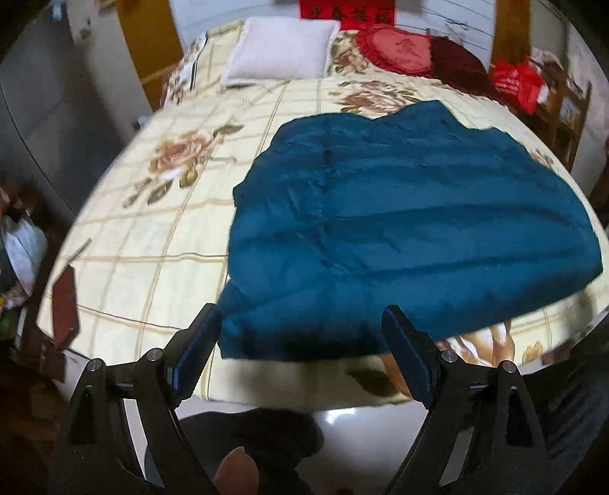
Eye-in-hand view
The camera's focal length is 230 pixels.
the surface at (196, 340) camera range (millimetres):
81
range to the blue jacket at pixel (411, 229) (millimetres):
171
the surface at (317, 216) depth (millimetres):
197
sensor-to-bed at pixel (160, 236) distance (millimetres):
297
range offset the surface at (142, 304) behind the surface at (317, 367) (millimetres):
46
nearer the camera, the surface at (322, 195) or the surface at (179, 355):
surface at (179, 355)
